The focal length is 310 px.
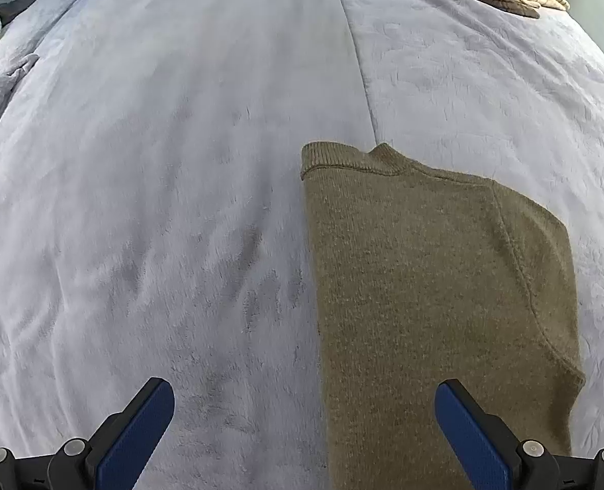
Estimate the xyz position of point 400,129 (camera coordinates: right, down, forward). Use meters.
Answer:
(0.122, -0.149, 0.363)

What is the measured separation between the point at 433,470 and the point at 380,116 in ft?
1.281

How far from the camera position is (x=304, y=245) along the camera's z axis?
302 mm

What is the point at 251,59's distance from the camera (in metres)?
0.363

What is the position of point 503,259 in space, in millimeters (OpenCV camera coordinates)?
(201, 8, 267)

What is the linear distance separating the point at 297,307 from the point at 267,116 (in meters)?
0.220

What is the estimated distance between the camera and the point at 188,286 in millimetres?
284

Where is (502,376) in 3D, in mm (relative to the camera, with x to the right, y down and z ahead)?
(181, 111, 220)

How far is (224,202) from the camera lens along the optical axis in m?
0.314

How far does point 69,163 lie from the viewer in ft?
1.092

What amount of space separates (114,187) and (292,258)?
0.230 meters

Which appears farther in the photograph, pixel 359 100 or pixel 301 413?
pixel 359 100

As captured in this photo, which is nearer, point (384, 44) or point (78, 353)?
point (78, 353)

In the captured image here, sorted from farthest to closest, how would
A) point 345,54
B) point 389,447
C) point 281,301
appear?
point 345,54
point 281,301
point 389,447

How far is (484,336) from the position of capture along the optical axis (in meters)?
0.233

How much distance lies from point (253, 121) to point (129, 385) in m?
0.312

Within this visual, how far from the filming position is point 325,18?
0.398 metres

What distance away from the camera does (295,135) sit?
342mm

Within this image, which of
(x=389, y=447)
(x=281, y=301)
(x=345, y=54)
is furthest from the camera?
(x=345, y=54)

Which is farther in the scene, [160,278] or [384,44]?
[384,44]

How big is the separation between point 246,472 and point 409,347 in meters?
0.185

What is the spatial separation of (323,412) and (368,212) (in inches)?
7.29

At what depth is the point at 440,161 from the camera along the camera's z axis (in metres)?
0.350
